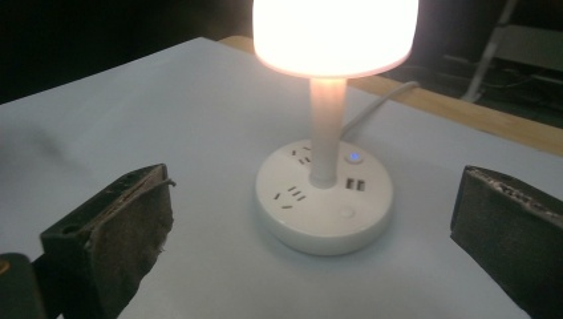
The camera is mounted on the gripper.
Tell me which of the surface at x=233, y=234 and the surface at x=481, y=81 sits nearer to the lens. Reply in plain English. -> Looks like the surface at x=233, y=234.
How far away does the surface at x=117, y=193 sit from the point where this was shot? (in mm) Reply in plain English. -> I'd estimate 71 mm.
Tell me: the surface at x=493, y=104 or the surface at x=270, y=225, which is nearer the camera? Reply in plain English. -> Should be the surface at x=270, y=225.
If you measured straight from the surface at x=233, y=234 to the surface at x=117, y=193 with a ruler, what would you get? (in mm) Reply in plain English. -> It comes to 180 mm.
